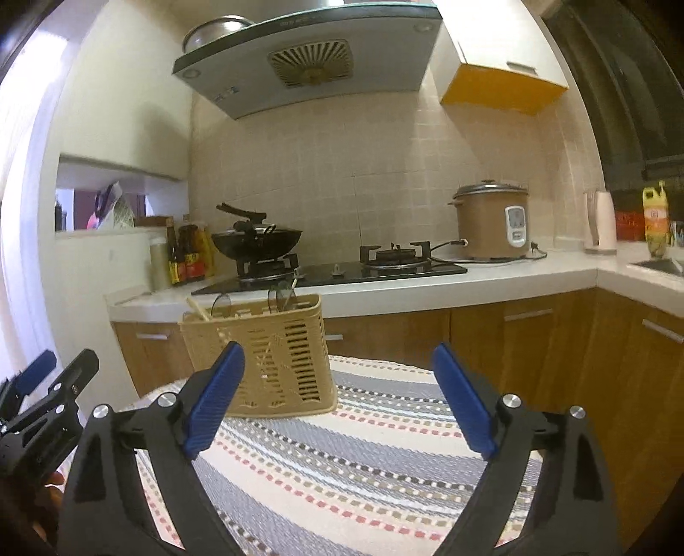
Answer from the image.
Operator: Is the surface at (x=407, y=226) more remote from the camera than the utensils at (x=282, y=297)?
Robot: Yes
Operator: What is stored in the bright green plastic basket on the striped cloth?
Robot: The basket is tan, not bright green, and it holds some utensils.
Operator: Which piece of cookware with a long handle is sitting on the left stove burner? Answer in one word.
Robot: Wok
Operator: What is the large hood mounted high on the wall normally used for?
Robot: It is used to draw away smoke, steam and smells from cooking.
